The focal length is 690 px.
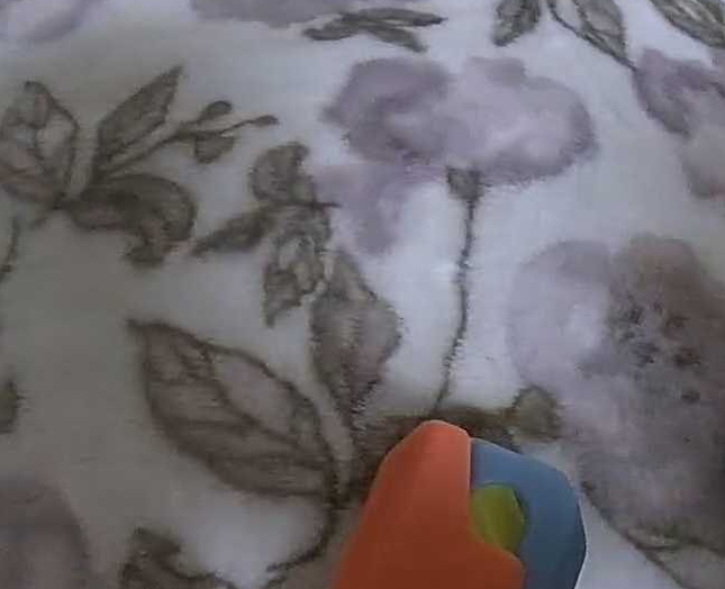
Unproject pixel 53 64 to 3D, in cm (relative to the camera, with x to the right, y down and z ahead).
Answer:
(-8.9, -7.1, 18.0)

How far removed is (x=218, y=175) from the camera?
0.534 ft

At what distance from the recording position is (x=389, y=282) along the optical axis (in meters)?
0.151

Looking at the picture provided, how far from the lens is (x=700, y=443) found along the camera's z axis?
0.137m

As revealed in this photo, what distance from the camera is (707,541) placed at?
128mm

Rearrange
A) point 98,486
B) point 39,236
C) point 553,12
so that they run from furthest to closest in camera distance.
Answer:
point 553,12, point 39,236, point 98,486

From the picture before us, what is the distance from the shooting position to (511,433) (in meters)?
0.137

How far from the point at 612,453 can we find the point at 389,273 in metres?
0.062

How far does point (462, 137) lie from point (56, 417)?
0.115 metres

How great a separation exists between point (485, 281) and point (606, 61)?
3.23 inches

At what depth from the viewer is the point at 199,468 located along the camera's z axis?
5.28 inches

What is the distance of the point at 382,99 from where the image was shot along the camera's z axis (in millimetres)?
173

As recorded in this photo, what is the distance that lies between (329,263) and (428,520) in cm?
6.5

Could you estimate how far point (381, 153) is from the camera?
0.543 feet

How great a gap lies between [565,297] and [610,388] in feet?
0.075

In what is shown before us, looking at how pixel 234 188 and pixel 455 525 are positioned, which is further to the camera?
pixel 234 188

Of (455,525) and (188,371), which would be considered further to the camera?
(188,371)

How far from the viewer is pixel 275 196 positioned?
0.526 ft

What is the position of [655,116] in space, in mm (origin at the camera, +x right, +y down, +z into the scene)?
(78, -52, 173)

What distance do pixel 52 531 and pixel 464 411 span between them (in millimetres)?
90

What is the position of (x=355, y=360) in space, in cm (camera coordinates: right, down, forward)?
(-0.1, 1.4, 14.4)

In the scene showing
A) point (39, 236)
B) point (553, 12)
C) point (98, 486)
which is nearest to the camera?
point (98, 486)

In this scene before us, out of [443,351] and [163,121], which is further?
[163,121]
